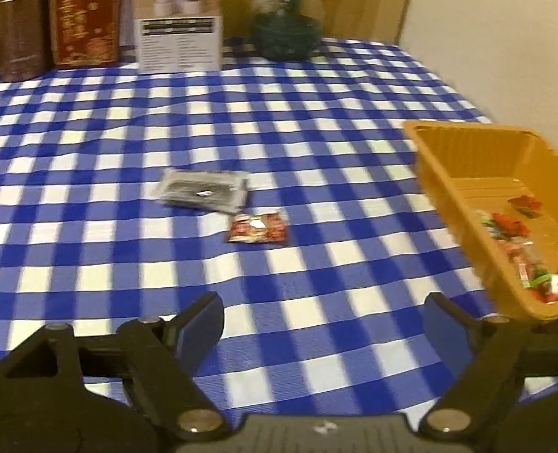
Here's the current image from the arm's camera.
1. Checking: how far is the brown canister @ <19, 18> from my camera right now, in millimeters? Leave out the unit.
506
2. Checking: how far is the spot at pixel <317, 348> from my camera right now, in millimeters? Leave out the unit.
302
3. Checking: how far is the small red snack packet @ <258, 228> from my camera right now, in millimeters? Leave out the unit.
380
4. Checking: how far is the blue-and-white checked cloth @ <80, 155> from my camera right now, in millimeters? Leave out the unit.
447
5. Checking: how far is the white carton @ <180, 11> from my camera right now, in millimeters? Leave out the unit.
556
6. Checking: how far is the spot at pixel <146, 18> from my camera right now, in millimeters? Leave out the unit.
556
